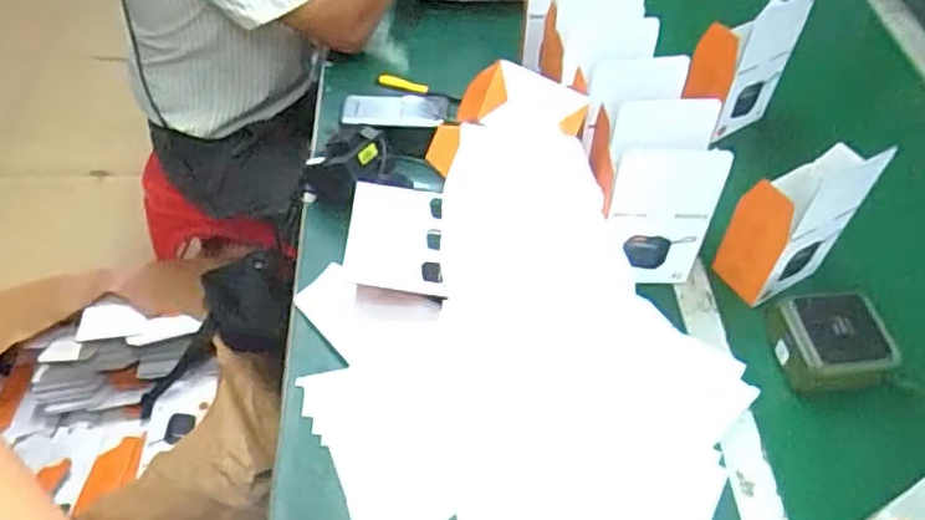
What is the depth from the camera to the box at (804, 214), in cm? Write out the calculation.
Edges: (840, 142), (737, 295)
Physical size parallel to the image plane ~ 17.9 cm
Apparent size = sqrt((840 - 737)**2 + (295 - 142)**2) = 184 px
Focal length ~ 730 px
Distance from the camera = focal length * physical size / apparent size = 730 * 17.9 / 184 = 71.0 cm
